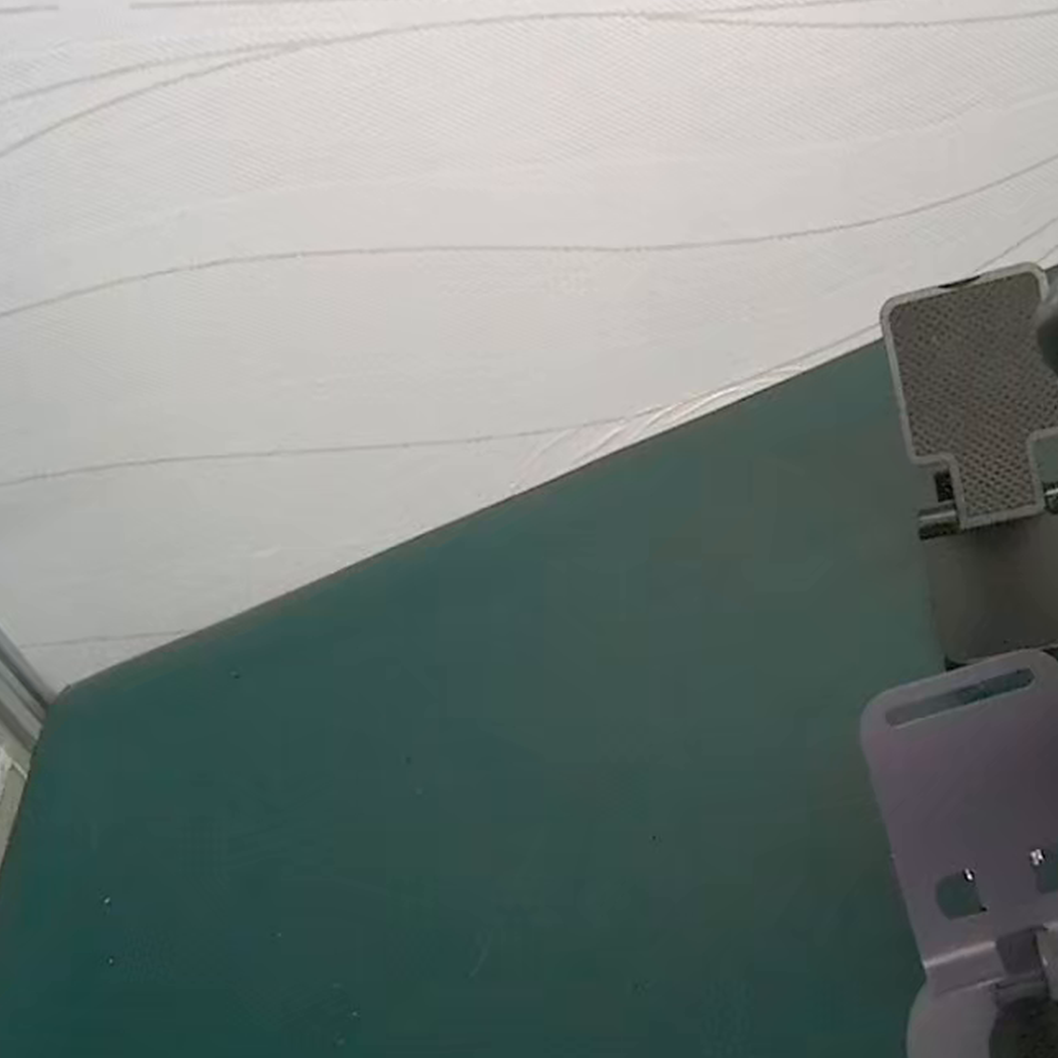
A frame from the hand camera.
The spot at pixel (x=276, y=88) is 0.250 m above the work surface.
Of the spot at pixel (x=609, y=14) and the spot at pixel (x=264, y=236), the spot at pixel (x=264, y=236) is lower.
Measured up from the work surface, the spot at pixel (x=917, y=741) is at 0.114 m.
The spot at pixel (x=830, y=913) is 0.000 m above the work surface.
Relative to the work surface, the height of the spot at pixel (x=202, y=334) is 0.156 m.
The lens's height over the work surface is 0.348 m.
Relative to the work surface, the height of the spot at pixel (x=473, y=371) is 0.075 m.
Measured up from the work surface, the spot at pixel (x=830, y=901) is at 0.000 m.
